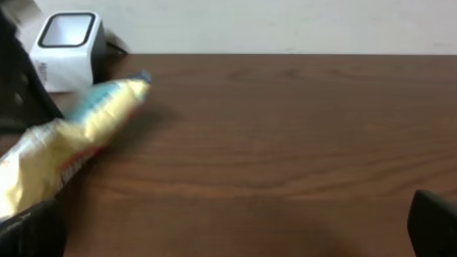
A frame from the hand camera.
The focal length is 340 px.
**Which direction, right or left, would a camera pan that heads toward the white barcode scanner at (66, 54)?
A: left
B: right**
A

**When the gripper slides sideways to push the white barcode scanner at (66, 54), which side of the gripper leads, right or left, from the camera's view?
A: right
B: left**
B

